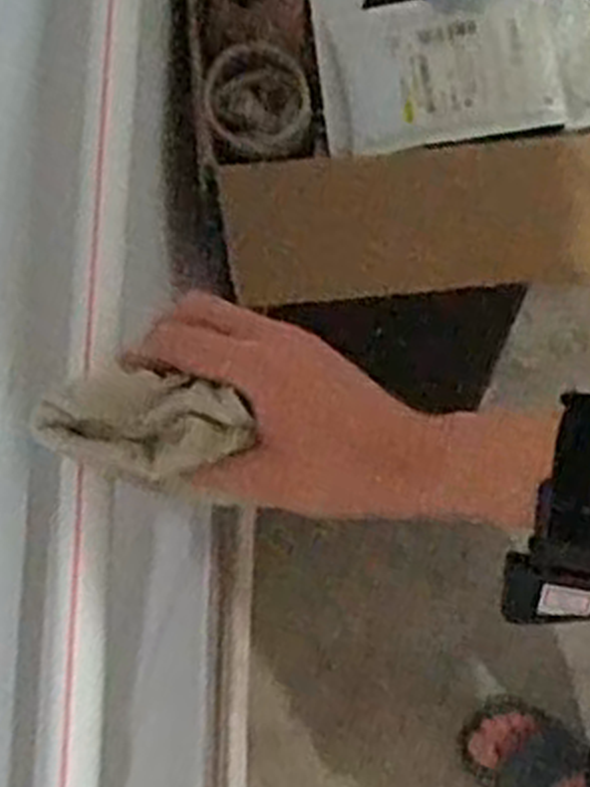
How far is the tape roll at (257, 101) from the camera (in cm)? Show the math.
Edge pixels: (257, 41), (257, 160)
True size ≈ 9.8 cm
Size in pixels = 160 - 41 = 119 px
Focal length ≈ 1120 px
Distance from the camera = focal length · true size / size in pixels = 1120 · 9.8 / 119 = 92.2 cm
